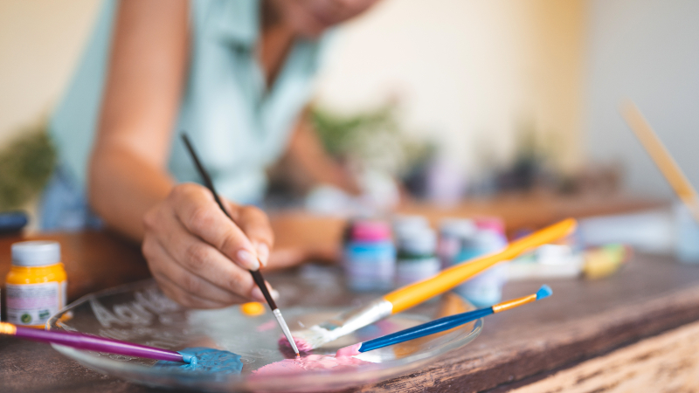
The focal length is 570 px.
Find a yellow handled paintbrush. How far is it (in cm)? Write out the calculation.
Location: (421, 289)
Edge pixels: (280, 344), (576, 224)
Apparent size = √((576 − 280)² + (344 − 224)²) = 319 px
Real size ≈ 19.9 cm
Distance from the camera = focal length × real size ÷ apparent size = 570 × 19.9 ÷ 319 = 35.6 cm
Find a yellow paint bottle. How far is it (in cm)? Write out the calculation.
Location: (35, 283)
Edge pixels: (30, 326), (41, 241)
Apparent size = √((41 − 30)² + (326 − 241)²) = 86 px
Real size ≈ 5.3 cm
Distance from the camera = focal length × real size ÷ apparent size = 570 × 5.3 ÷ 86 = 35.1 cm
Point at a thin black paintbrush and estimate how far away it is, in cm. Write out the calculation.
Location: (253, 272)
Edge pixels: (182, 133), (297, 355)
Apparent size = √((297 − 182)² + (355 − 133)²) = 250 px
Real size ≈ 14.7 cm
Distance from the camera = focal length × real size ÷ apparent size = 570 × 14.7 ÷ 250 = 33.5 cm
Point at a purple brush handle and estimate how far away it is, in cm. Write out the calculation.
Location: (97, 344)
Edge pixels: (17, 330), (183, 360)
Apparent size = √((183 − 17)² + (360 − 330)²) = 169 px
Real size ≈ 7.9 cm
Distance from the camera = focal length × real size ÷ apparent size = 570 × 7.9 ÷ 169 = 26.6 cm
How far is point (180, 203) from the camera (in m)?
0.35
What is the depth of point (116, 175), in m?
0.49
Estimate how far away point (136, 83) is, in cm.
58.0
